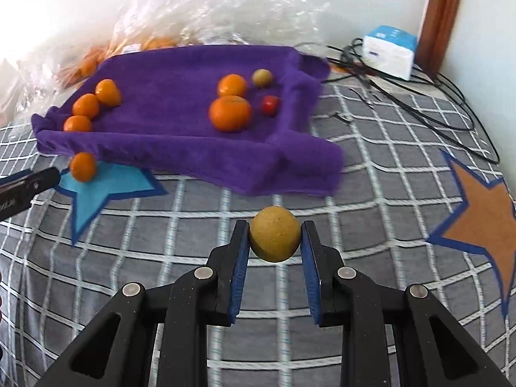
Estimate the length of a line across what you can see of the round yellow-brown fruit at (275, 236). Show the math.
Real size ≈ 2.8 cm
Edges: (275, 205), (275, 262)
Size in the image = 262 - 205 = 57 px
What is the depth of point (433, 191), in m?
0.196
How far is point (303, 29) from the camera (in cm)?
37.7
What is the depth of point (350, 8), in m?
0.409
